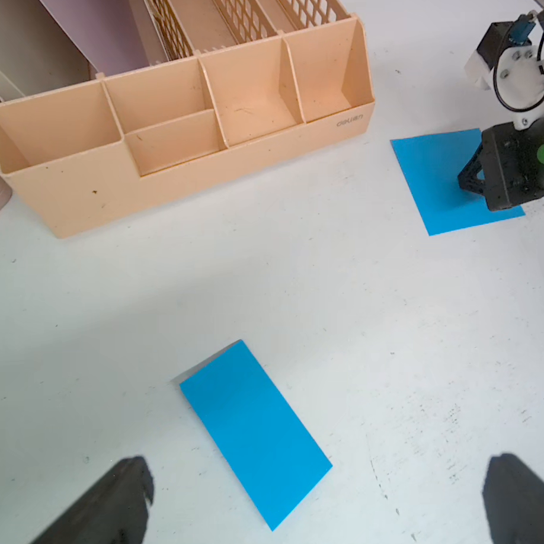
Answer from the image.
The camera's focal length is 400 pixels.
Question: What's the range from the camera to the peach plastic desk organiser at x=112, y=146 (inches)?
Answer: 11.7 inches.

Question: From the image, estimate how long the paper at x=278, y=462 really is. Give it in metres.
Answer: 0.119 metres.

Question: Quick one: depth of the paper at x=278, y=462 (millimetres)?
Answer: 301 millimetres.

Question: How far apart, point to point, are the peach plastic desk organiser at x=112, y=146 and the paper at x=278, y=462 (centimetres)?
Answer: 25.4 centimetres.

